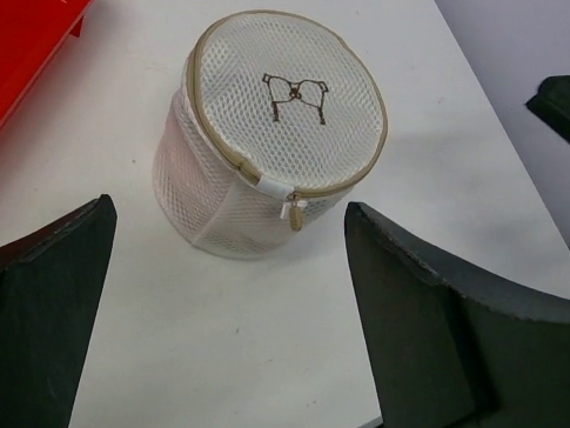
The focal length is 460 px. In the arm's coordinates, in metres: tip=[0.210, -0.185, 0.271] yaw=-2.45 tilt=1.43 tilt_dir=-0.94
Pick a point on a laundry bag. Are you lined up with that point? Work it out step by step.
Laundry bag: pixel (276, 125)
Spot straight below the gripper: (87, 331)
Gap right in the image ≈ 0.083 m
Gap up in the image ≈ 0.126 m
Image right, in the arm's axes = (cos(yaw), sin(yaw)) = (cos(-2.45), sin(-2.45)) = (-0.770, -0.638)
Image up, in the arm's axes = (-sin(yaw), cos(yaw)) = (0.638, -0.770)
Move = gap right · image right + gap up · image up = 0.083 · (-0.770, -0.638) + 0.126 · (0.638, -0.770) = (0.016, -0.150) m
Target = tip + move = (0.210, -0.185) + (0.016, -0.150) = (0.226, -0.335) m
Length of the move = √(0.016² + (-0.150)²) = 0.151 m
Lined up (within 0.02 m)? 0.151 ≥ 0.02, so no
